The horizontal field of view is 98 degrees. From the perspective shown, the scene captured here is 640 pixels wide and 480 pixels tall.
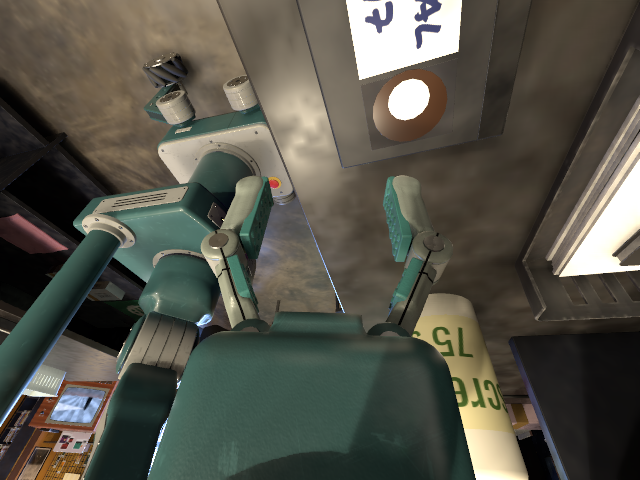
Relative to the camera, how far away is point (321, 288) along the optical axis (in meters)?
2.299

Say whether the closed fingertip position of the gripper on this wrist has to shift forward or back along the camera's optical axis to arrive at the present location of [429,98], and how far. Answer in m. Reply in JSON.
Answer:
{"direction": "forward", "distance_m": 0.039}

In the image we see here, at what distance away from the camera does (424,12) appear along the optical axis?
12.9cm

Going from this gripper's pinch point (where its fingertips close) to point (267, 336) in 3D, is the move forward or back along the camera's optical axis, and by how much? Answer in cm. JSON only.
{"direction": "back", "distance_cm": 5.7}

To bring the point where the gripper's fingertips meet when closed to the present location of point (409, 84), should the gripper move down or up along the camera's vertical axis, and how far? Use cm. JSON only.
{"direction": "up", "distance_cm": 6.8}

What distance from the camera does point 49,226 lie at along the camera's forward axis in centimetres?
122.5

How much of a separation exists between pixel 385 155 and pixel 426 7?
78 millimetres

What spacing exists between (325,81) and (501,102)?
0.100 meters

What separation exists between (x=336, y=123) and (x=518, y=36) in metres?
0.097

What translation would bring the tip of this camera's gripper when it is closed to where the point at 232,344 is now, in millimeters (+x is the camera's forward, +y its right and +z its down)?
(-60, -22, 39)

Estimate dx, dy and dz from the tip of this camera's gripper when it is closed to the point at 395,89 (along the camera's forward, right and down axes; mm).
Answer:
(36, 39, -67)

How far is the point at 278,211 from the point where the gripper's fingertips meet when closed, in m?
1.551

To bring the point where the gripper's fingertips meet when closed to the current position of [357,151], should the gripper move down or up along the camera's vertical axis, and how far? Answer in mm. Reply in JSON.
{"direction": "up", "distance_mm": 42}

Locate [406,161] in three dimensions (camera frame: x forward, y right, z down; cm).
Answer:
(21.9, 6.8, -6.2)

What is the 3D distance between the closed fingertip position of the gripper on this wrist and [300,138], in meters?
0.109

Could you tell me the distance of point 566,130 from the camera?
0.635 feet

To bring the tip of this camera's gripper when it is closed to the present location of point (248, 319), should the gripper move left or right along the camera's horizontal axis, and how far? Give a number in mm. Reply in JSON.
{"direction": "left", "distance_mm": 23}

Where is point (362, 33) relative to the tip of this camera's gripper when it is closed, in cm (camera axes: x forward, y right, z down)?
(1.7, 1.8, -8.4)

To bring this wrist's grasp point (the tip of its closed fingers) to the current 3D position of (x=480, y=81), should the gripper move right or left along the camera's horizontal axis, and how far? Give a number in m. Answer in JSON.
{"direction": "right", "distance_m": 0.084}

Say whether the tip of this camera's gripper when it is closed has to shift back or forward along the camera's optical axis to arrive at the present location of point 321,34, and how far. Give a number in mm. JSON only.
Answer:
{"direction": "forward", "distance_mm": 19}
